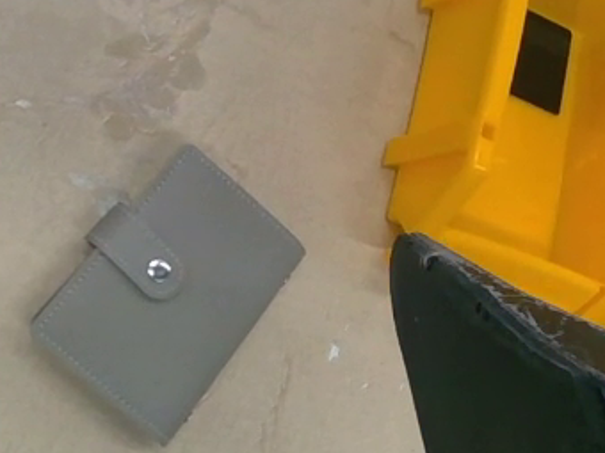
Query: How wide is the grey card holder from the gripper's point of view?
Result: 10 cm
